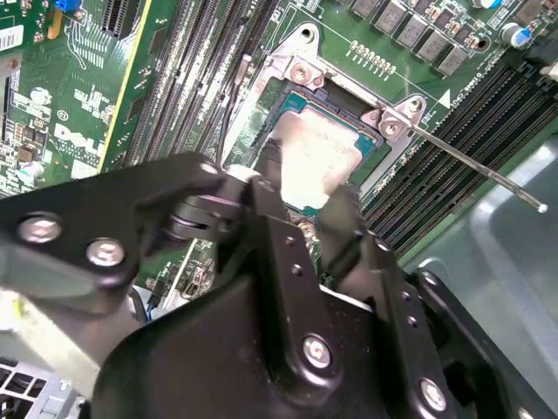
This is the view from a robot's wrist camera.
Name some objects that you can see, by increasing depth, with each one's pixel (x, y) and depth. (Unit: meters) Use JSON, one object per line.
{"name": "metal retention lever", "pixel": [540, 207], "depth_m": 0.089}
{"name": "blue and white capacitor", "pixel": [512, 34], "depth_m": 0.127}
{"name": "green motherboard", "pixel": [94, 87], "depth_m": 0.155}
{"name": "green circuit board", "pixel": [85, 101], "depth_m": 0.159}
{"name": "blue and white capacitor", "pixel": [30, 172], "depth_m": 0.179}

